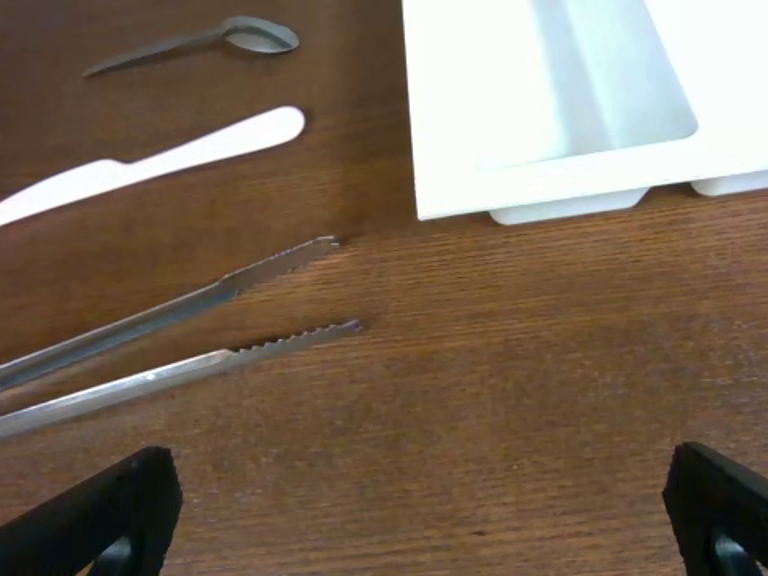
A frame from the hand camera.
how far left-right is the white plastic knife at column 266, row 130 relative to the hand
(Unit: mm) left 79 millimetres
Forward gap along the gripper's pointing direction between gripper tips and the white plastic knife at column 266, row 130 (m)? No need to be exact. 0.19 metres
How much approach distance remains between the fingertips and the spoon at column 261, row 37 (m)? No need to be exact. 0.25 metres
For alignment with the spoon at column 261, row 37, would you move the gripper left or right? left
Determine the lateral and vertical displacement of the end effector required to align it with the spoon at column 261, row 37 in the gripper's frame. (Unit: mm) left 92 millimetres / up 72 millimetres
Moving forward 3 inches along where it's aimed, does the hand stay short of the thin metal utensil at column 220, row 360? yep
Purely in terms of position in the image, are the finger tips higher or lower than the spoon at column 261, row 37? lower
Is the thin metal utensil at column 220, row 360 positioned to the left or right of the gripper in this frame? left
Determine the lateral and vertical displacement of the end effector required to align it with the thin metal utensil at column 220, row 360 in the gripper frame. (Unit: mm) left 80 millimetres / down 42 millimetres
